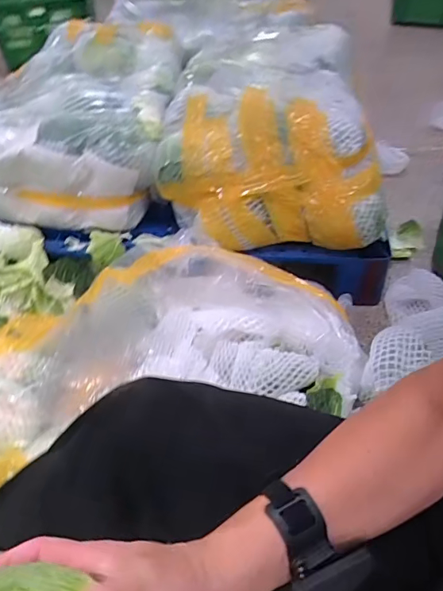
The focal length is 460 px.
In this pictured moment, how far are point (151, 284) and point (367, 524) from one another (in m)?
0.64

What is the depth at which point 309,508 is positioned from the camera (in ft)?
1.15

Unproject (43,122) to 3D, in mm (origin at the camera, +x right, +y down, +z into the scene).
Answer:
(-379, -367, 978)

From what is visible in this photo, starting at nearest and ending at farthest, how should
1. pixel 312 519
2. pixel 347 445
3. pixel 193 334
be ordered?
pixel 312 519, pixel 347 445, pixel 193 334

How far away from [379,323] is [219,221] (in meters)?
0.44

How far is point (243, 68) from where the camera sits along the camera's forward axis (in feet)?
3.50

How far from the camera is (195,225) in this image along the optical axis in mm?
909

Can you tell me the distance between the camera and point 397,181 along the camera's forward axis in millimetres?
1436

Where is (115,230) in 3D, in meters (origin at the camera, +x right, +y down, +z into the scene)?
(-0.252, -0.154, 1.097)

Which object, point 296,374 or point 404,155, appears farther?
point 404,155

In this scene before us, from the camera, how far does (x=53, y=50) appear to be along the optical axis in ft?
4.50

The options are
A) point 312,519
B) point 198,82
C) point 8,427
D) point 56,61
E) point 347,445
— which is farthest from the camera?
point 56,61

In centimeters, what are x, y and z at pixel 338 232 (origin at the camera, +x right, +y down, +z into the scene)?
(23.7, -12.8, 93.4)

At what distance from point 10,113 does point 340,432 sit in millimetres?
963

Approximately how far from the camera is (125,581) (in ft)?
0.91

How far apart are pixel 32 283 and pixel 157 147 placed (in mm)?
398

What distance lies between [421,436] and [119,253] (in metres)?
0.80

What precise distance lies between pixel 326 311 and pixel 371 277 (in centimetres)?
35.5

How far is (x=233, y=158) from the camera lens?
90.7cm

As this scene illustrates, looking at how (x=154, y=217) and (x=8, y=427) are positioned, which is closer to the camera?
(x=8, y=427)

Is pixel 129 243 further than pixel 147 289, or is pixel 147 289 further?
pixel 129 243

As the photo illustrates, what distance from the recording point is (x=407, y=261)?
1169 mm

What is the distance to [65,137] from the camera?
0.96 meters
